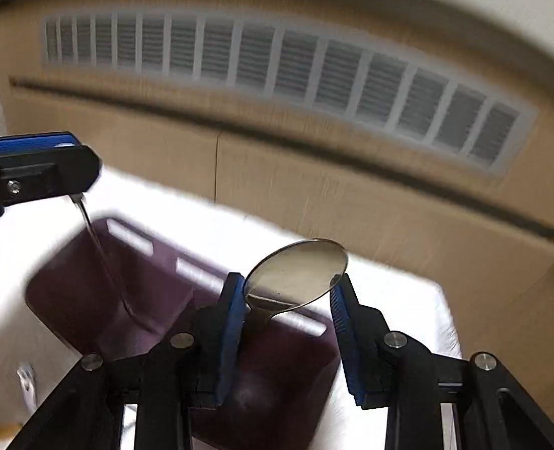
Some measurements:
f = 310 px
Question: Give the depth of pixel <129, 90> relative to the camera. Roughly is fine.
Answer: Roughly 12in.

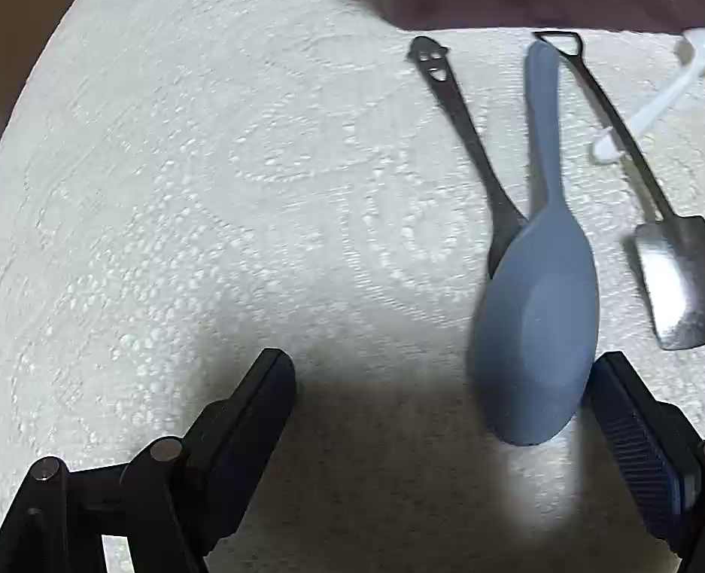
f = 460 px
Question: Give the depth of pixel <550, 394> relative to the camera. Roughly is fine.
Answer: Roughly 4in.

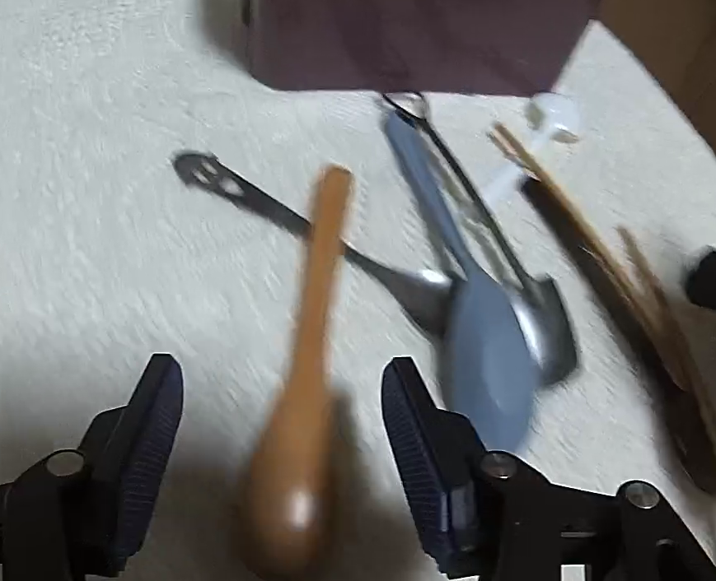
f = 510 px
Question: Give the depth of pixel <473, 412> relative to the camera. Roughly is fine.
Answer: Roughly 6in.

